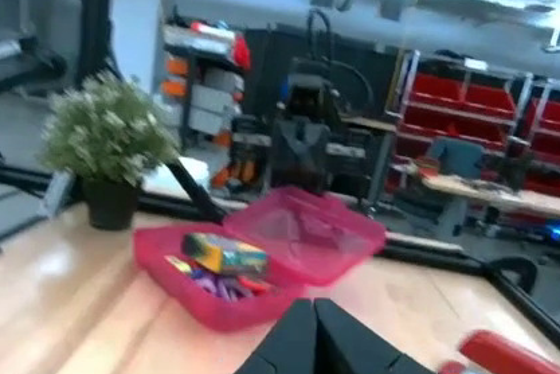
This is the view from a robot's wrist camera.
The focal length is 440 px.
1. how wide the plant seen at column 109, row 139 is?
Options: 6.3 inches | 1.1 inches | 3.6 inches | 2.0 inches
6.3 inches
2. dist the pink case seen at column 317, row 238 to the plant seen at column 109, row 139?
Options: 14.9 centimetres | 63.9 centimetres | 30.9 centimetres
30.9 centimetres
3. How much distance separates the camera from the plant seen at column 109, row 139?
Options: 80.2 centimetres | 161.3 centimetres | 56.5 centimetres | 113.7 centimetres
56.5 centimetres
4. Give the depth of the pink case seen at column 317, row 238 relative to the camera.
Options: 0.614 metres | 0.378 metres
0.614 metres
